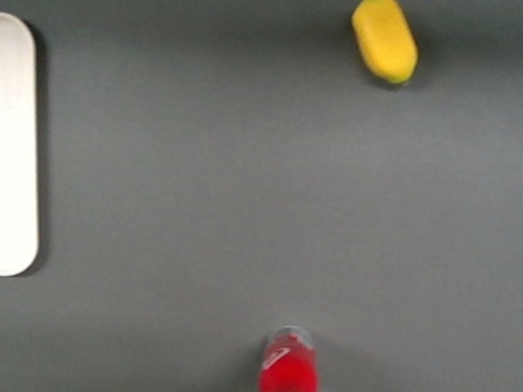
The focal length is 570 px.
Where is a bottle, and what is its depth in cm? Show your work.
Pixel: (287, 376)
Opposite edges: (259, 380), (318, 380)
Span in pixels = 318 - 259 = 59 px
Actual span ≈ 5.0 cm
Depth = focal length * actual span / span in pixels = 570 * 5.0 / 59 = 48.3 cm
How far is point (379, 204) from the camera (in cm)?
59.0
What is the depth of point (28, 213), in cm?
59.3
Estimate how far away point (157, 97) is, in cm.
58.2
